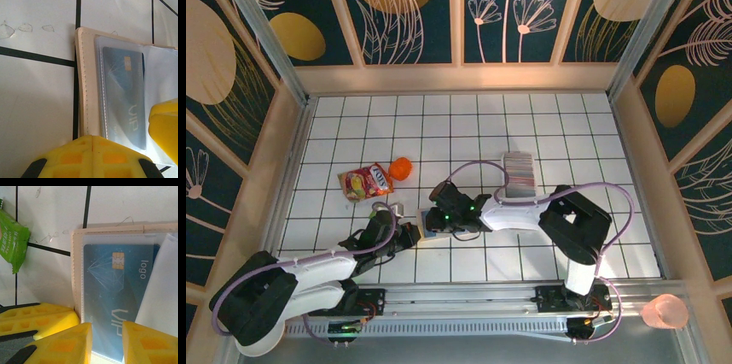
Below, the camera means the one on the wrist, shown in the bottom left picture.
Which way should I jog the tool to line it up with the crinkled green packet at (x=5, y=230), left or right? Left, no doubt.
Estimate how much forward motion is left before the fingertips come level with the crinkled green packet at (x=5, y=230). Approximately 92 mm.
